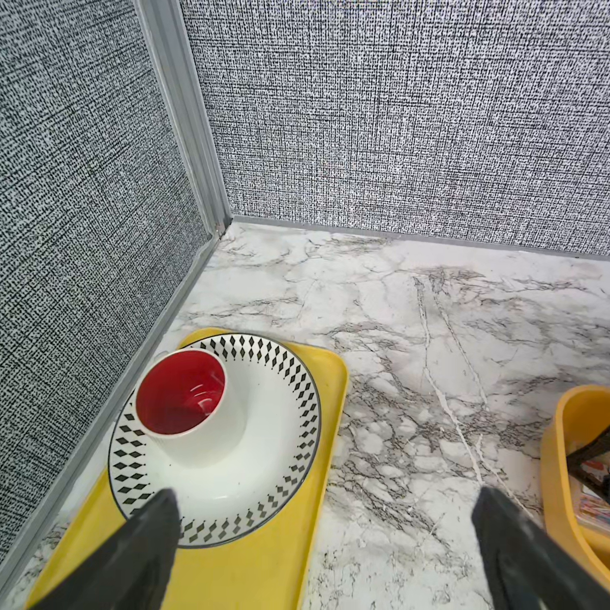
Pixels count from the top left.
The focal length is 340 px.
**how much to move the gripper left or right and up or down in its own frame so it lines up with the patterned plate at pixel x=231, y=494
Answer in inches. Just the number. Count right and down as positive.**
[-3.3, 7.8]

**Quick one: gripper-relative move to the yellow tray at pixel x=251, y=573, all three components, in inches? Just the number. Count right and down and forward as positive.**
[-2.3, 8.8, 3.9]

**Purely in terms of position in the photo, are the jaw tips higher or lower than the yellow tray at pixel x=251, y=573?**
higher

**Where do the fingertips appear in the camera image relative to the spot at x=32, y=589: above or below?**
above

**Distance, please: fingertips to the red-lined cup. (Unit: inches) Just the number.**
11.1

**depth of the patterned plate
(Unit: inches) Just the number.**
12.5

